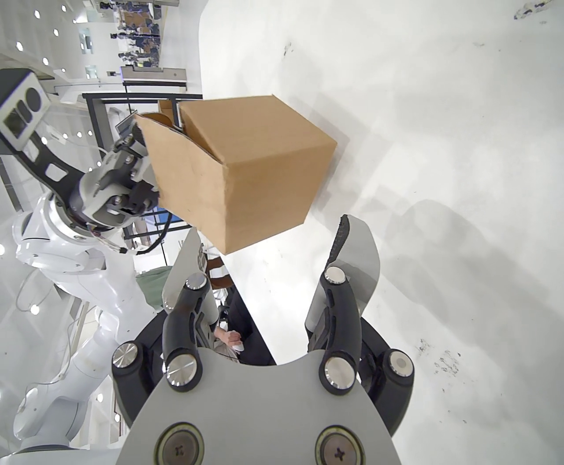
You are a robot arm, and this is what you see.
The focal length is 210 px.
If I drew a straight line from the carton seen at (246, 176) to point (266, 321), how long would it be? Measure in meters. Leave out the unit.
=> 0.348
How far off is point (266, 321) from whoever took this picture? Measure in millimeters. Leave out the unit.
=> 396
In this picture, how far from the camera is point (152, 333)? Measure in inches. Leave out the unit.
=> 3.0
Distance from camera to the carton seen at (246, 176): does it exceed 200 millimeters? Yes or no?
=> No.
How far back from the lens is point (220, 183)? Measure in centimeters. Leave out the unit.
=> 11.5
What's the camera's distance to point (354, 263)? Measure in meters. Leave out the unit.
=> 0.083
